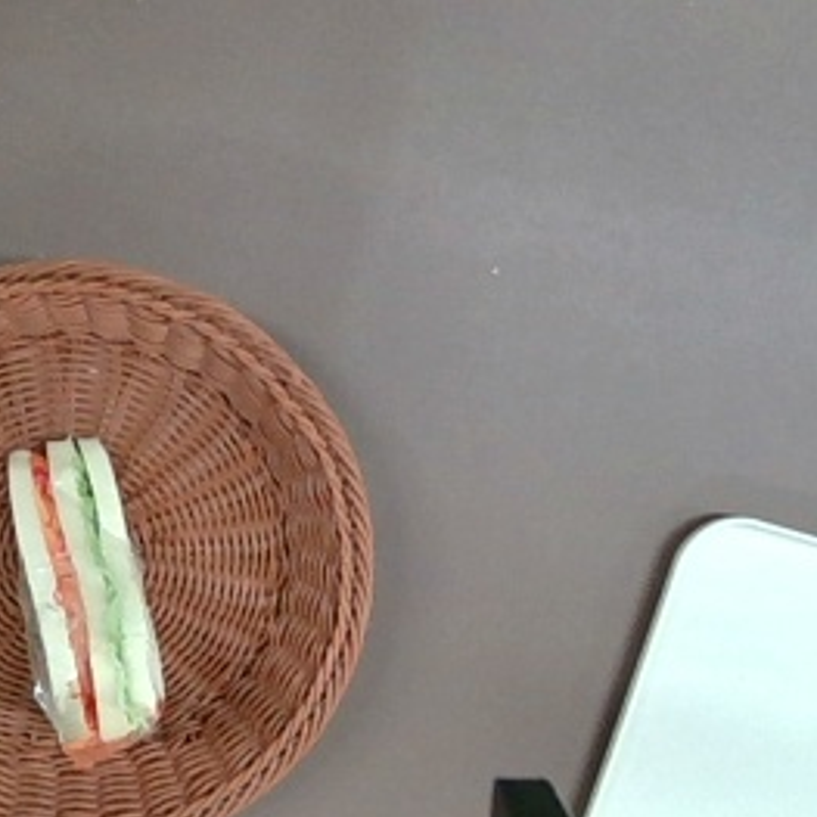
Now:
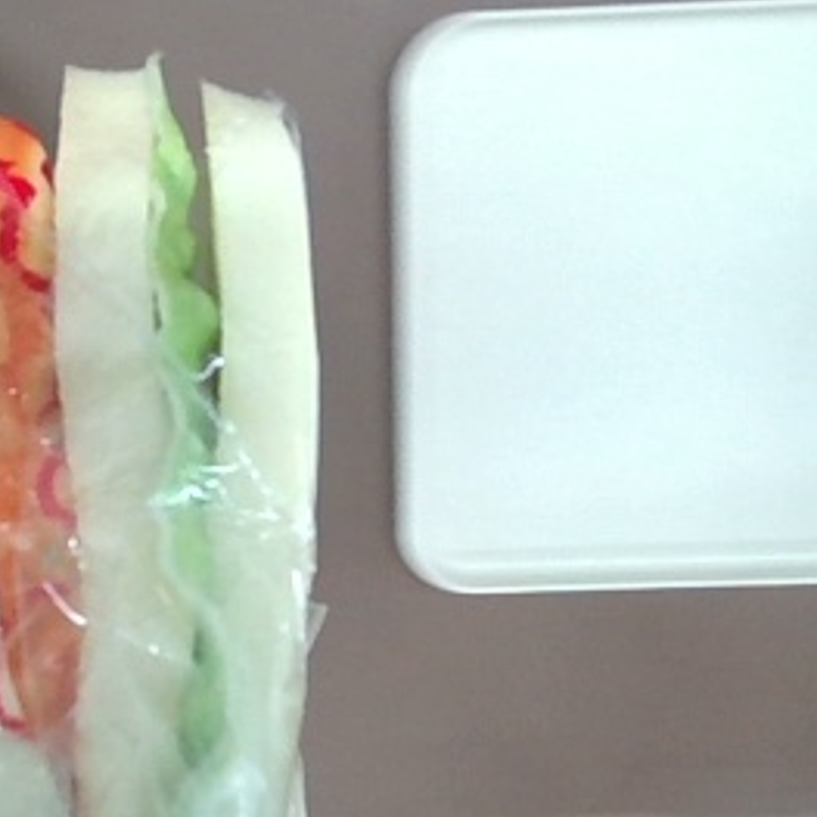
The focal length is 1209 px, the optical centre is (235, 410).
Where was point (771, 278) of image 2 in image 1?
out of view
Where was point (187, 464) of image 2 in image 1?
out of view
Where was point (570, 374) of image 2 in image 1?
[723, 806]
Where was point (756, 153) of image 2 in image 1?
out of view
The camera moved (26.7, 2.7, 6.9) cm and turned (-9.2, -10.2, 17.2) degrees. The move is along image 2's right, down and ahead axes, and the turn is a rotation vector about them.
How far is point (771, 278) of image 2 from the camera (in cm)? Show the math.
Same point in image 1: out of view, so can't triangulate
Estimated depth ≈ 53.2 cm
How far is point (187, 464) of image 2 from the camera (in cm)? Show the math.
Same point in image 1: out of view, so can't triangulate
Estimated depth ≈ 12.7 cm
